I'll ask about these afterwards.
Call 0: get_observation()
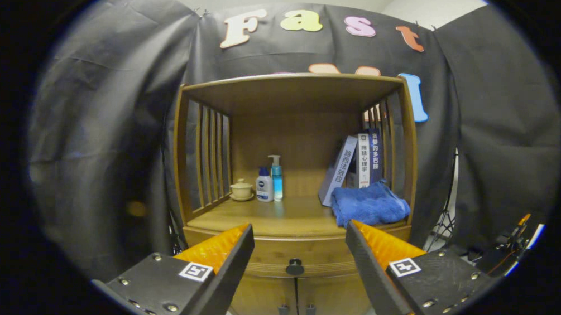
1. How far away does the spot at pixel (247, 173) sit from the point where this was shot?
73.3 cm.
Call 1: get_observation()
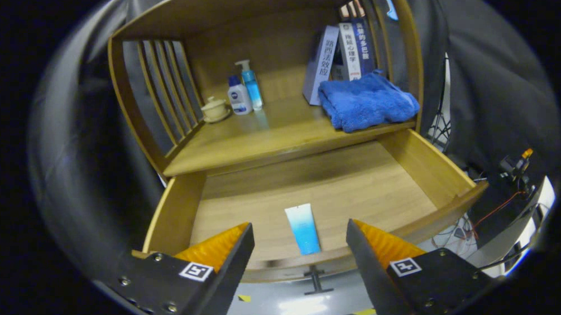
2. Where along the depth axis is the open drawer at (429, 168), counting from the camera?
25.0 cm.
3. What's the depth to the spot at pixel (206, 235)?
32.0 cm.
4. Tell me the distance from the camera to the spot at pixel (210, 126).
51.6 cm.
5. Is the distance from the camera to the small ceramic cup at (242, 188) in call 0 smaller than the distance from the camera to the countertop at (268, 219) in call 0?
No.
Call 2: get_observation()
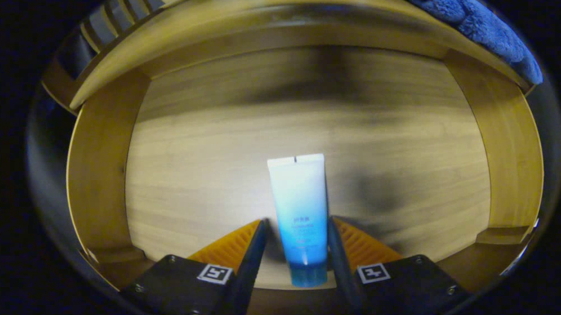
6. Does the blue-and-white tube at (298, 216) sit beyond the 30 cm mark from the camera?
No.
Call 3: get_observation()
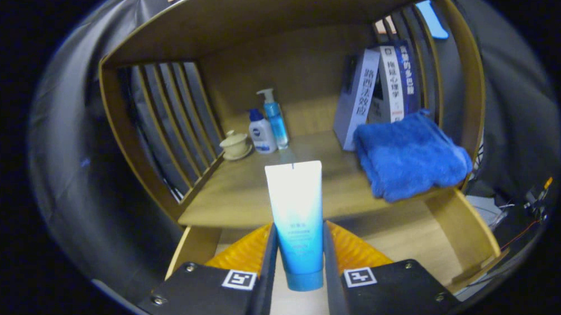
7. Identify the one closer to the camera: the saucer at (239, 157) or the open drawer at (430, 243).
The open drawer.
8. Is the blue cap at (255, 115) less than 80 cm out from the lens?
Yes.
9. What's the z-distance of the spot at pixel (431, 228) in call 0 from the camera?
79.2 cm.
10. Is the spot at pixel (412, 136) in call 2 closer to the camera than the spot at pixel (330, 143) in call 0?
Yes.
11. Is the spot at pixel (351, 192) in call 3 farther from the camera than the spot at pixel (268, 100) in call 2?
Yes.
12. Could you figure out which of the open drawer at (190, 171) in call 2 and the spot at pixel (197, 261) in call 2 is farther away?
The open drawer at (190, 171) in call 2.
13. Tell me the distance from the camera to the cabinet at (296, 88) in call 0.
43.4 cm.
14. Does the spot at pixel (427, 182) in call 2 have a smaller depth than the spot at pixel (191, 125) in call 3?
Yes.
